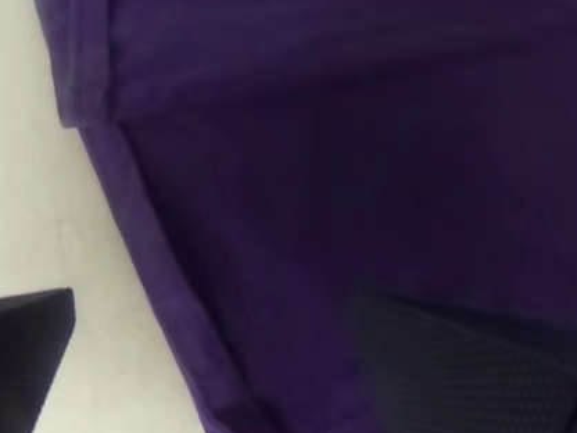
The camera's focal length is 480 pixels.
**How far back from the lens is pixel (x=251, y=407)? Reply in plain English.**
Approximately 6.1 in.

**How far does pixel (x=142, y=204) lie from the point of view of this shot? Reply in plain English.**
I'd estimate 7.1 in.

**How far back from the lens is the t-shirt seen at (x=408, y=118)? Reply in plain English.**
Roughly 9.3 in.

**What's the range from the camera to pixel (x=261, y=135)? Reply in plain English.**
I'd say 8.2 in.

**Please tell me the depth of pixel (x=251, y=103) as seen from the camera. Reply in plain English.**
8.5 in from the camera.

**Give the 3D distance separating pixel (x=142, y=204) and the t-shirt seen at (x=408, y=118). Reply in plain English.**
My estimate is 5.5 in.

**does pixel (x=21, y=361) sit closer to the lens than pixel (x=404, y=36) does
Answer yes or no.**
yes

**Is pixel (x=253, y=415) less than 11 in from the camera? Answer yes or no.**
yes

